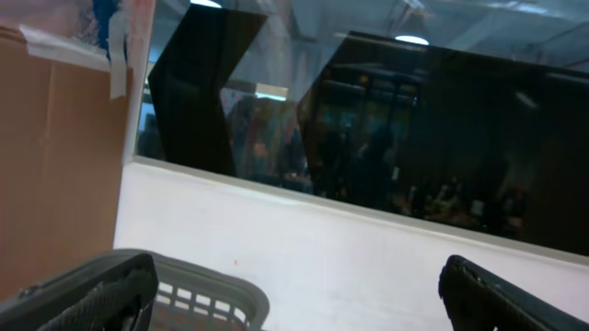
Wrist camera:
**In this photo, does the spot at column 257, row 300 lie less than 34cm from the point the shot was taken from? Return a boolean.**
False

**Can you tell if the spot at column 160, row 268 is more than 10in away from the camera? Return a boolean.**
True

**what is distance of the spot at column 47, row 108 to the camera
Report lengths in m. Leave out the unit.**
0.54

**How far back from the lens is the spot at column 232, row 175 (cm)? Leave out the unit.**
80

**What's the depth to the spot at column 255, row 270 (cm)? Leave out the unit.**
78

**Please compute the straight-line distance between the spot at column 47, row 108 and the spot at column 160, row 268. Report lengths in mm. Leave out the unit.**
363

